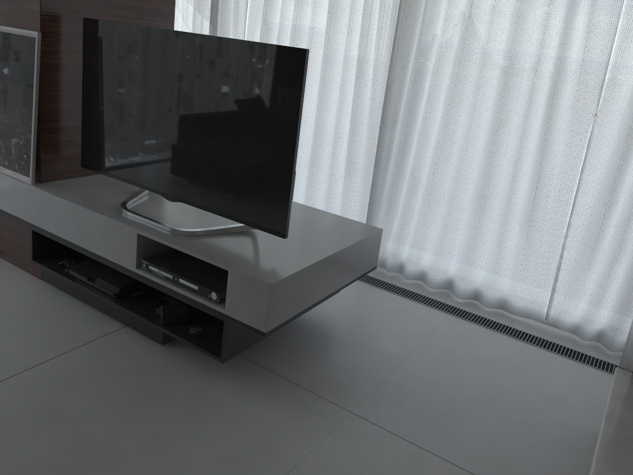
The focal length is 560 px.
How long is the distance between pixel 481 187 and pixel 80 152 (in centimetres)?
208

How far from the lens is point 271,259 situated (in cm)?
215

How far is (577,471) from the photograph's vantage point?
204 centimetres

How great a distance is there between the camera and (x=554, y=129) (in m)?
2.76

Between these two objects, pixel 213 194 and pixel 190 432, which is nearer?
pixel 190 432

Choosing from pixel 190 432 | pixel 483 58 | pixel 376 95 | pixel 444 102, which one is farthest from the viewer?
pixel 376 95

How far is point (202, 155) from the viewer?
2.27 meters

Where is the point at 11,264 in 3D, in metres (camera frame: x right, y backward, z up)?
(-1.59, -2.96, -0.14)

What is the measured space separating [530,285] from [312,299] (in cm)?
138

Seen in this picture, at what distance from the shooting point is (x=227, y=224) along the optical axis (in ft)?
8.03

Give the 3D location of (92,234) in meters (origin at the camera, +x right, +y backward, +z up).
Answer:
(-0.97, -2.44, 0.01)

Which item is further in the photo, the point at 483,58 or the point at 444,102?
the point at 444,102

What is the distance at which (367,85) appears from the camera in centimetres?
329

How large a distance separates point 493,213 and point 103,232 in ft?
6.49

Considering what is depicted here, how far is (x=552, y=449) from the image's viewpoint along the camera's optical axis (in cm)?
213

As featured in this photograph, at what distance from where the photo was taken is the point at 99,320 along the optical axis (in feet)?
8.40

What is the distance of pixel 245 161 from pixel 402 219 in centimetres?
141

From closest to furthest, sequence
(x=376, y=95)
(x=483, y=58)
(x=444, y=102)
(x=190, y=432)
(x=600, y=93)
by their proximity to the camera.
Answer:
(x=190, y=432) → (x=600, y=93) → (x=483, y=58) → (x=444, y=102) → (x=376, y=95)

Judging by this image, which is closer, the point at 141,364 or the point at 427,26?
the point at 141,364

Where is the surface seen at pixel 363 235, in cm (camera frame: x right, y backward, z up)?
(21, -253, 1)

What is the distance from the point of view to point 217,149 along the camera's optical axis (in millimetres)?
2213

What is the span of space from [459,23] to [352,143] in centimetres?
91

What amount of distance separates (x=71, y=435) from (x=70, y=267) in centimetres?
99
